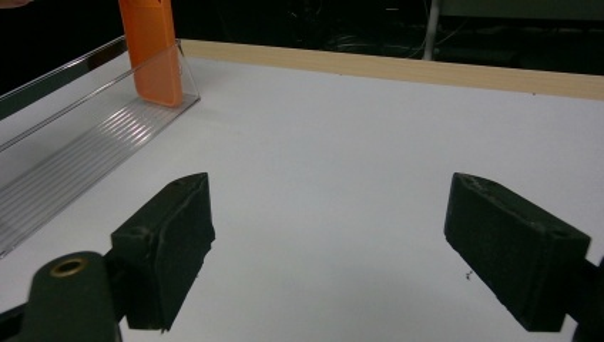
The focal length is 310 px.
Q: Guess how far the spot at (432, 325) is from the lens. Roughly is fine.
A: I'd say 17 centimetres.
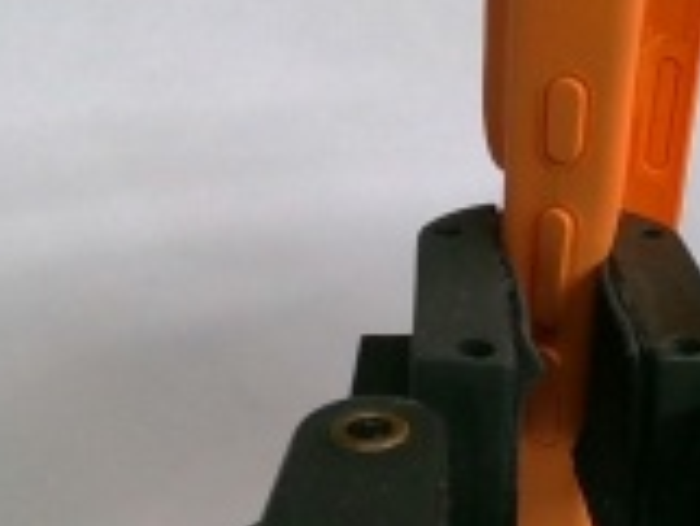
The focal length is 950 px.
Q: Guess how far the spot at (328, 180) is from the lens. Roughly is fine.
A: I'd say 30 centimetres.
